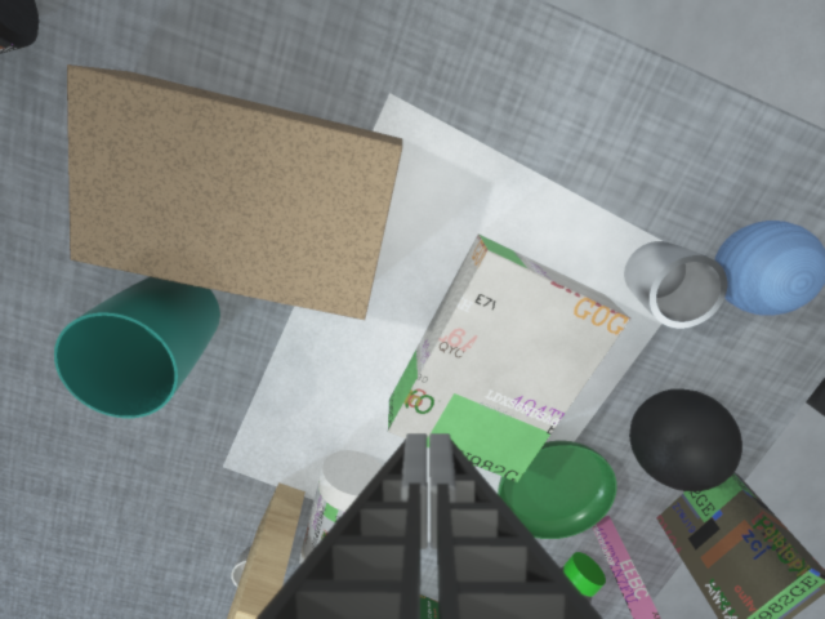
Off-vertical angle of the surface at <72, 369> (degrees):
0
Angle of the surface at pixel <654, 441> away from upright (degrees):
26
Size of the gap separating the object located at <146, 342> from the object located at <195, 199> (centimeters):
1.5
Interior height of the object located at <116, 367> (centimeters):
7.7
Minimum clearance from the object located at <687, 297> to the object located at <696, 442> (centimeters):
5.7
